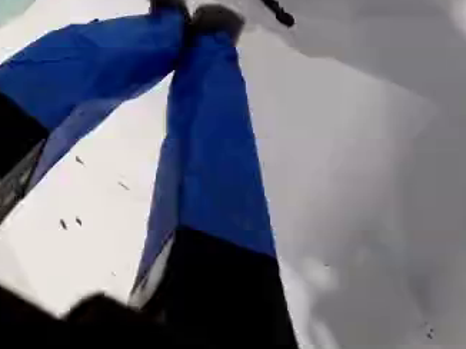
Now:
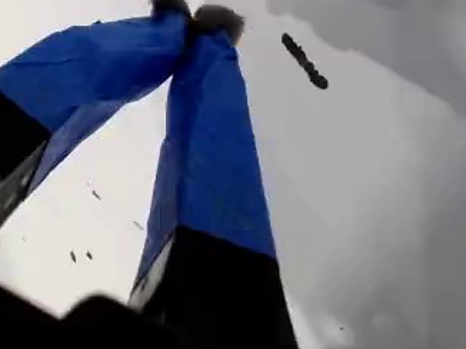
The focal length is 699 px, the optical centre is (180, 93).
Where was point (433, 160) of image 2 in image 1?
[403, 95]
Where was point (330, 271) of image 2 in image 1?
[313, 214]
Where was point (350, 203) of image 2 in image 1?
[327, 146]
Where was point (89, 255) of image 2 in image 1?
[78, 221]
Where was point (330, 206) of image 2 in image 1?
[308, 151]
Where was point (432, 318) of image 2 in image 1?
[412, 249]
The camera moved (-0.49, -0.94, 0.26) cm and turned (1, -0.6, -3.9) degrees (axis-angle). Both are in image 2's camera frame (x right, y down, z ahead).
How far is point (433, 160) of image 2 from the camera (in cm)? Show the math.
Same point in image 1: (403, 95)
Lens distortion: small
Without the rotation = (403, 95) rotated by (-1, 0.6, 3.9) degrees = (410, 123)
Shift in y = 123 - 160 = -37 px
Pixels from centre = 123 - 93 = 30 px
Depth = (focal length × move down - pixels from centre × move ahead) / shift = (699 × (-0.94) - 30 × 0.26) / (-37) = (-657.06 - 7.8) / (-37) = -664.86 / (-37) = 18.0 cm
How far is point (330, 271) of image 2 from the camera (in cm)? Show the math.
Same point in image 1: (313, 214)
Lens distortion: small
Without the rotation = (313, 214) rotated by (-1, 0.6, 3.9) degrees = (312, 236)
Shift in y = 236 - 271 = -35 px
Pixels from centre = 236 - 93 = 143 px
Depth = (focal length × move down - pixels from centre × move ahead) / shift = (699 × (-0.94) - 143 × 0.26) / (-35) = (-657.06 - 37.18) / (-35) = -694.24 / (-35) = 19.8 cm
